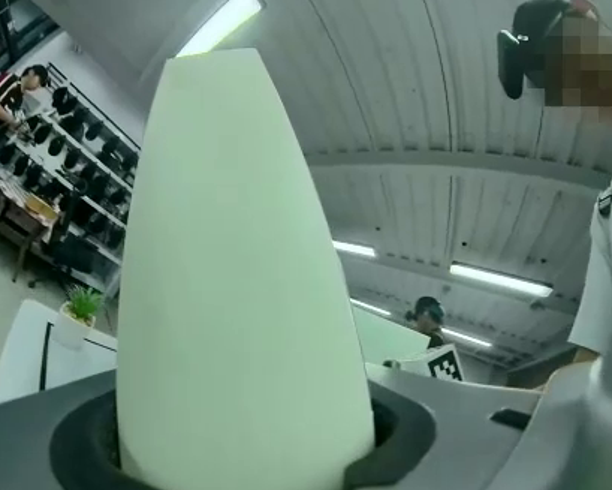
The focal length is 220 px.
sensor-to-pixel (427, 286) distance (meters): 4.15
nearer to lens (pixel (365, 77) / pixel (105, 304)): pixel (365, 77)
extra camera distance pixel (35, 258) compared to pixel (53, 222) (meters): 0.21
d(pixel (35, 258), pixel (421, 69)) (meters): 4.04
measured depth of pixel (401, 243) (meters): 3.44
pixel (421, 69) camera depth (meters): 1.42
